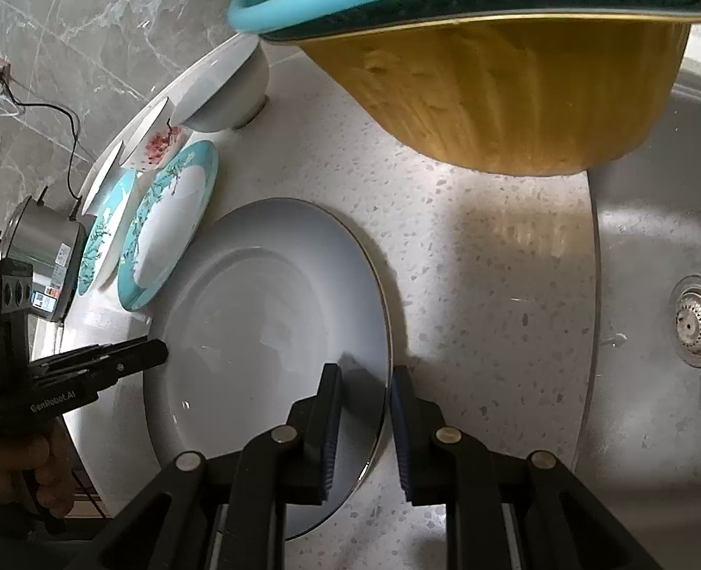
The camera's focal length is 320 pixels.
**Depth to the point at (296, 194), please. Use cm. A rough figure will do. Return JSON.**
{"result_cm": 19}

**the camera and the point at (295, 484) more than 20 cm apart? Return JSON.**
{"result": false}

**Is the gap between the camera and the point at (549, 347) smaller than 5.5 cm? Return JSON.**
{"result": false}

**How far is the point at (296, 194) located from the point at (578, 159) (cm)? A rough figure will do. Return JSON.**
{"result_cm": 15}

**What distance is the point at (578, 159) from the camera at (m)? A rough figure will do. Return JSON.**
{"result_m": 0.09}

